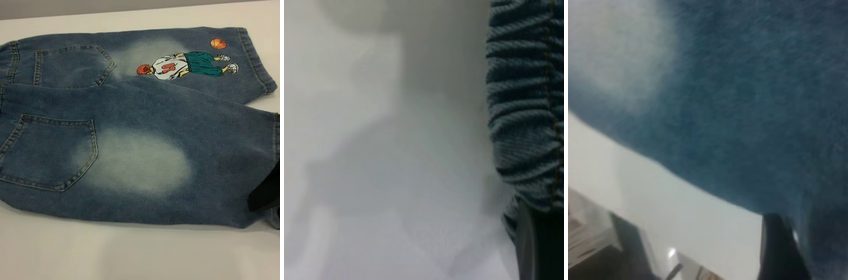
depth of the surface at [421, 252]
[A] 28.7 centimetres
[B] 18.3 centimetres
[B] 18.3 centimetres
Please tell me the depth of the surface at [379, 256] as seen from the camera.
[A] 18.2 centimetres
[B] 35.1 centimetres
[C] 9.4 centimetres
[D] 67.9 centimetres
[A] 18.2 centimetres
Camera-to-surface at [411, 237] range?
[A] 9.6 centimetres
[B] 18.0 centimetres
[B] 18.0 centimetres
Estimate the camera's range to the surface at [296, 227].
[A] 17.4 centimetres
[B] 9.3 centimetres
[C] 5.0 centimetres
[A] 17.4 centimetres
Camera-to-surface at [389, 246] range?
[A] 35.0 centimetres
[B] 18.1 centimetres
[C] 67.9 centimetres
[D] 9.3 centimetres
[B] 18.1 centimetres
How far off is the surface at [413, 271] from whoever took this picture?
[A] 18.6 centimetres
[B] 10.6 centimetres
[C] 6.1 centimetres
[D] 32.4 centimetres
[A] 18.6 centimetres
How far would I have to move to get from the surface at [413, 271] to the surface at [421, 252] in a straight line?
1.2 centimetres.
